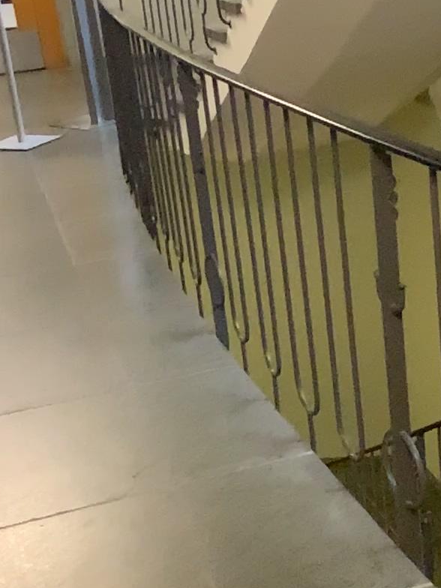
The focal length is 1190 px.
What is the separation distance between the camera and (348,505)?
2.78m

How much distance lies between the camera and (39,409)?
138 inches

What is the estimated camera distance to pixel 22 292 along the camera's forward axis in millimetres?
4551

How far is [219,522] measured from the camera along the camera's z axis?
277 cm

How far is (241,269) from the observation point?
11.0 feet

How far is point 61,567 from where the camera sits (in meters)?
2.67

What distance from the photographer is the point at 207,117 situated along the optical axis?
133 inches

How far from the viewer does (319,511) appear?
9.05 ft
